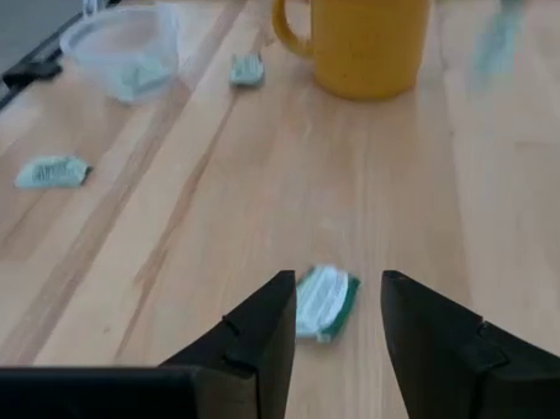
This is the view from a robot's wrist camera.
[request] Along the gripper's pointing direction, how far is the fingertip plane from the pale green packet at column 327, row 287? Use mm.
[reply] Approx. 104 millimeters
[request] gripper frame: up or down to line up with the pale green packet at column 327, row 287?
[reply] Down
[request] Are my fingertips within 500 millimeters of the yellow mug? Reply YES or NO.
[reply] YES
